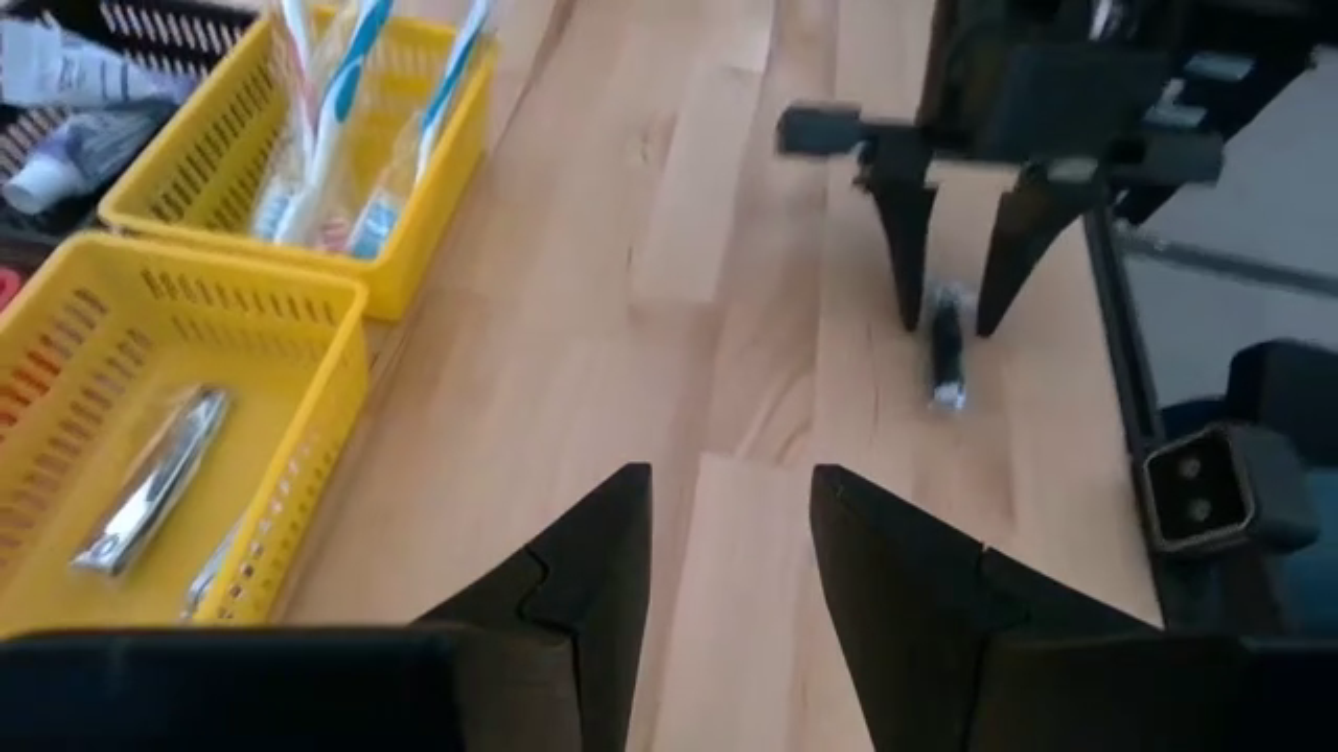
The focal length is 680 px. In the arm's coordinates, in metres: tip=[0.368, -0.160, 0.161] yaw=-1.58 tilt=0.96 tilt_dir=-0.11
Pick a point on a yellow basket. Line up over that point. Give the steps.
Yellow basket: pixel (141, 320)
Going straight down, the gripper lands at: (643, 690)
Error right in the image ≈ -0.210 m
Error up in the image ≈ 0.128 m
Image right, in the arm's axes = (cos(yaw), sin(yaw)) = (cos(-1.58), sin(-1.58)) = (-0.009, -1.000)
Image up, in the arm's axes = (-sin(yaw), cos(yaw)) = (1.000, -0.009)
Move = error right * image right + error up * image up = -0.210 * (-0.009, -1.000) + 0.128 * (1.000, -0.009) = (0.130, 0.209) m
New position = tip + move = (0.368, -0.160) + (0.130, 0.209) = (0.498, 0.049) m
Length of the move = sqrt(0.130^2 + 0.209^2) = 0.246 m
Lined up to begin with (within 0.02 m)? 0.246 >= 0.02, so no
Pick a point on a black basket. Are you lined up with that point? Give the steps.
Black basket: pixel (174, 34)
Going straight down, the gripper lands at: (643, 690)
Error right in the image ≈ -0.251 m
Error up in the image ≈ 0.291 m
Image right, in the arm's axes = (cos(yaw), sin(yaw)) = (cos(-1.58), sin(-1.58)) = (-0.009, -1.000)
Image up, in the arm's axes = (-sin(yaw), cos(yaw)) = (1.000, -0.009)
Move = error right * image right + error up * image up = -0.251 * (-0.009, -1.000) + 0.291 * (1.000, -0.009) = (0.293, 0.248) m
New position = tip + move = (0.368, -0.160) + (0.293, 0.248) = (0.661, 0.088) m
Length of the move = sqrt(0.293^2 + 0.248^2) = 0.384 m
Lined up (within 0.02 m)? 0.384 >= 0.02, so no
